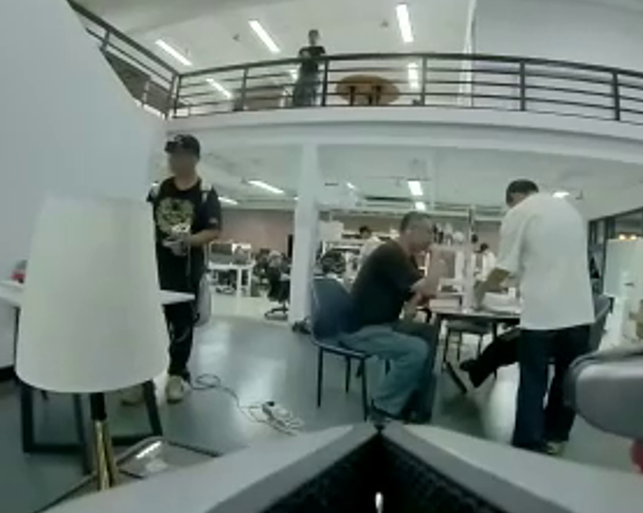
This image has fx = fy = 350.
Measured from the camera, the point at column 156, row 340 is 0.34 metres away.
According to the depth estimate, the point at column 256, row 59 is 7.73 metres from the camera.
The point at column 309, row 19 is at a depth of 6.21 metres.
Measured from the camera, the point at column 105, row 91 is 2.55 metres away.
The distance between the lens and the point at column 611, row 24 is 3.44 metres.
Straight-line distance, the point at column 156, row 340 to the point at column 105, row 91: 3.10 metres.
